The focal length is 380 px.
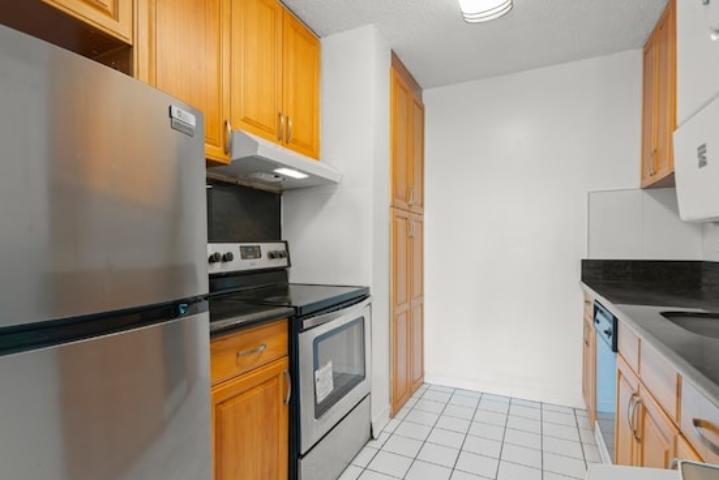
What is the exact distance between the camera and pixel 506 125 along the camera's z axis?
284 centimetres

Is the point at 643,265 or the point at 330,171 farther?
the point at 643,265

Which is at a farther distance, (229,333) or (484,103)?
(484,103)

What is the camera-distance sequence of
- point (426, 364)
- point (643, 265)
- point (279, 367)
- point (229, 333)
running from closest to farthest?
point (229, 333) < point (279, 367) < point (643, 265) < point (426, 364)

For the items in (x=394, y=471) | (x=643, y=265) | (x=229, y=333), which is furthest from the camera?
(x=643, y=265)

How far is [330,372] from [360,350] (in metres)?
0.33

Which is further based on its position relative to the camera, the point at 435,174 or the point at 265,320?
the point at 435,174

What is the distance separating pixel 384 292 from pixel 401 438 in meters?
0.83

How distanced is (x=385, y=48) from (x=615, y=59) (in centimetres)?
153

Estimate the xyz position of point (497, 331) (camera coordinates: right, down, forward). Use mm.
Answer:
(1019, 686, 2850)

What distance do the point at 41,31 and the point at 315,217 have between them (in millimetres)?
1436

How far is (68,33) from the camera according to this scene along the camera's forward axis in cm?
107

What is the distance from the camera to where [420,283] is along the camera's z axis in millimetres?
2944

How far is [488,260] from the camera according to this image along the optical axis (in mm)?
2877

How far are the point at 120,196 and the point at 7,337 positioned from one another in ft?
1.00

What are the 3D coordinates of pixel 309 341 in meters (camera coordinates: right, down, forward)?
(-0.20, 0.41, 1.52)

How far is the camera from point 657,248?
2.47 m

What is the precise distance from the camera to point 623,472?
1.97 ft

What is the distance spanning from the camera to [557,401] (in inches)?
105

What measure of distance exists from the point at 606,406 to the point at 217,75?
2316mm

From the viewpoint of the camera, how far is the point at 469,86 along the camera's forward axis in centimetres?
295

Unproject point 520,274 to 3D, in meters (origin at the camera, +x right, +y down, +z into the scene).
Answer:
(1.15, 0.25, 2.80)

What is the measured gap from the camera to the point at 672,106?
6.34 ft
